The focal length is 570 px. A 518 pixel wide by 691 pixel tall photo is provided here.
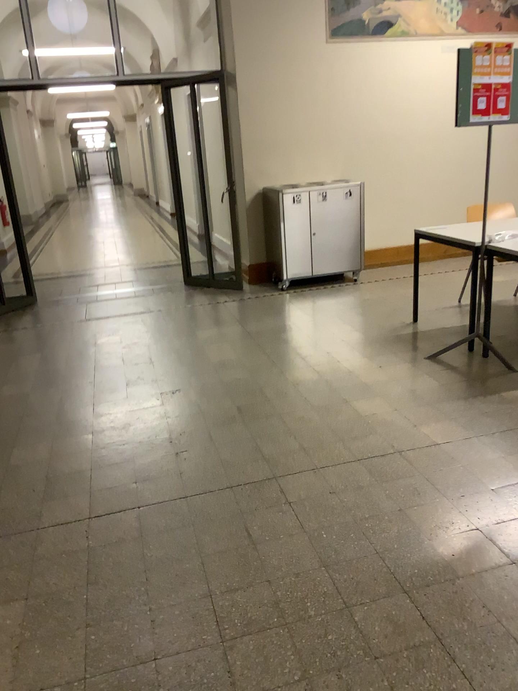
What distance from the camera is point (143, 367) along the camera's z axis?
13.0 feet

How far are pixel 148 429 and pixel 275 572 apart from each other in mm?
1325

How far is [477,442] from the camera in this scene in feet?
8.79

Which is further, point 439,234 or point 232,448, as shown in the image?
point 439,234

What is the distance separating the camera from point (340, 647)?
166 cm

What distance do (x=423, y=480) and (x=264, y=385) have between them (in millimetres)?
1323

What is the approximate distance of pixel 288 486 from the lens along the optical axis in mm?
2473

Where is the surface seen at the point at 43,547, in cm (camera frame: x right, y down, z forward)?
(-82, 80, 219)

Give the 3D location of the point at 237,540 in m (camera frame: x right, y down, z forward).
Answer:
(-0.08, 0.75, 2.15)

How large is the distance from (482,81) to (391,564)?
2718 mm

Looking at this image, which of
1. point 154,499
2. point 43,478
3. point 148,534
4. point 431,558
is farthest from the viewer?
point 43,478

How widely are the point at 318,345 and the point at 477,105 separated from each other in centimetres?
182

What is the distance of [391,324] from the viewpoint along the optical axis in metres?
4.48

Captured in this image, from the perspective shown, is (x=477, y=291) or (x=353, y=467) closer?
(x=353, y=467)

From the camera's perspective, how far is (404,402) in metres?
3.15

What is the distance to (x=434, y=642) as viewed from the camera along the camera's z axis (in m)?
1.65

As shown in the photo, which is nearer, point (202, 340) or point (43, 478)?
point (43, 478)

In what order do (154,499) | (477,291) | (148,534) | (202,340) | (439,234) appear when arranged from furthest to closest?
(202,340), (439,234), (477,291), (154,499), (148,534)

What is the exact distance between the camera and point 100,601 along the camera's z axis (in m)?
1.90

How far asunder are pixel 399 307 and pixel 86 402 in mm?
2747

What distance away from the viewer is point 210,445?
2.88 meters

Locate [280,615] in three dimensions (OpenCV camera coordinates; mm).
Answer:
(71, 861, 1785)

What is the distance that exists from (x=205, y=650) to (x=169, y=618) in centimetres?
18
